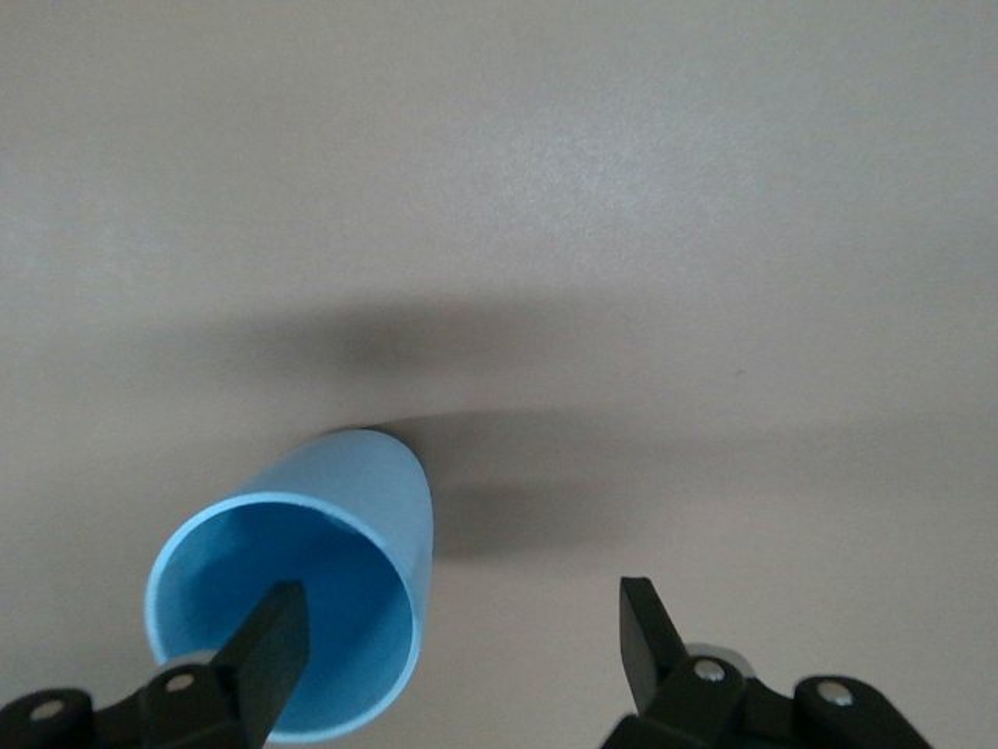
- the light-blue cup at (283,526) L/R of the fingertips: left
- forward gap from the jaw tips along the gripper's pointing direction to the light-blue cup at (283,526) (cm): 8.3
